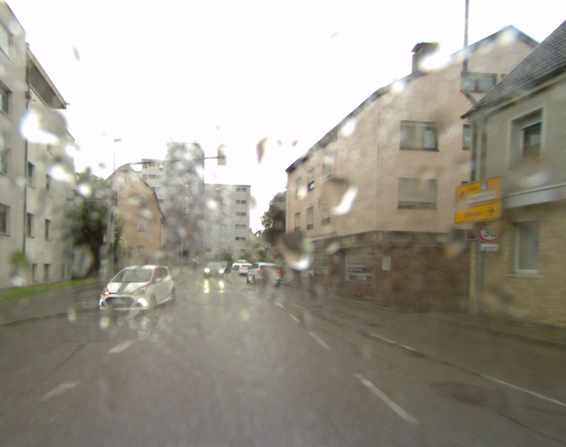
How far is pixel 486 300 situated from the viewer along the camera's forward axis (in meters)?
12.4

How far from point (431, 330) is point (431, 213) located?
9.55 metres

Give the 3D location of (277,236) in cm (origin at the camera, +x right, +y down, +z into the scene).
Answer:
(-133, 210, 5456)

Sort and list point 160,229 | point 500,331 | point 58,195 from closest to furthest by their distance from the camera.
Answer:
point 500,331 → point 58,195 → point 160,229

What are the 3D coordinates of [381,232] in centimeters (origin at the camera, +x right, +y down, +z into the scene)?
(430, 51, 1821)

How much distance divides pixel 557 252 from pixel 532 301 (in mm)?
1400

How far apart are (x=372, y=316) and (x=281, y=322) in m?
3.72

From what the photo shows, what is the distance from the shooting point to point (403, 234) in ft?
61.0

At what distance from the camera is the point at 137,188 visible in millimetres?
39405

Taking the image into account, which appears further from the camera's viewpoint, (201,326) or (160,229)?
(160,229)

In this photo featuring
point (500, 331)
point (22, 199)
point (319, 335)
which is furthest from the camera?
point (22, 199)

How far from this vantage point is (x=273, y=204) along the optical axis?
178ft

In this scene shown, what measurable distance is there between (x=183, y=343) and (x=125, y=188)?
3641 cm

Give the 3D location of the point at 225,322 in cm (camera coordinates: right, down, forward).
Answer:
(-163, 275, 965)

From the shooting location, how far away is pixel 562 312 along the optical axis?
10294 mm

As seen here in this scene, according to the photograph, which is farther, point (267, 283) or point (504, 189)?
point (267, 283)

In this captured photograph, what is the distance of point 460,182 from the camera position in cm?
1944

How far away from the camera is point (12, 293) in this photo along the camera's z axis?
13426 millimetres

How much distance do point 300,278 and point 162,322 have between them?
19904 millimetres

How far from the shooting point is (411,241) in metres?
18.7

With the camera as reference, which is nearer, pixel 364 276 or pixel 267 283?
pixel 364 276

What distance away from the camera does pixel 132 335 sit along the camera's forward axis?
791 cm

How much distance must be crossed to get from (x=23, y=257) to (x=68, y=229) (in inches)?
322
